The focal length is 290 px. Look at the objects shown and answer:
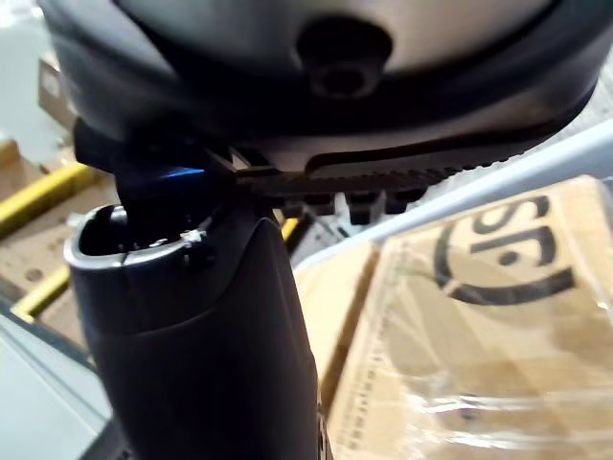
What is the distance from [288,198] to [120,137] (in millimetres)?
38

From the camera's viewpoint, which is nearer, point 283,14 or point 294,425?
point 283,14

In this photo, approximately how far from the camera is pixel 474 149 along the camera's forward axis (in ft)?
0.205

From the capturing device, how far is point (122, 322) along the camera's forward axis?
1.93 inches

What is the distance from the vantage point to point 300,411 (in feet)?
0.227

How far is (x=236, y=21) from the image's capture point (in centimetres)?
4.5

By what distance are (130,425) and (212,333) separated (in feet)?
0.088

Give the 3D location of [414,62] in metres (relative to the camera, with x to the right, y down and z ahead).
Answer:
(0.017, -0.029, 0.049)

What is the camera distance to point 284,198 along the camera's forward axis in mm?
75

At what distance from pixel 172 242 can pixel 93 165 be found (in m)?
0.031

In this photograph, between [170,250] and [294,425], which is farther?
[294,425]

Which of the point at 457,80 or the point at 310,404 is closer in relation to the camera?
the point at 457,80

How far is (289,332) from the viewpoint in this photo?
63 mm

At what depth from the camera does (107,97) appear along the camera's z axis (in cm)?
5.3

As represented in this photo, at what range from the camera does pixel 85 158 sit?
0.061 m

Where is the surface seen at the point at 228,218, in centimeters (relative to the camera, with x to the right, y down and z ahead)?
(-1.6, -0.3, 5.4)

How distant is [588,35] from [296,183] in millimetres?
59
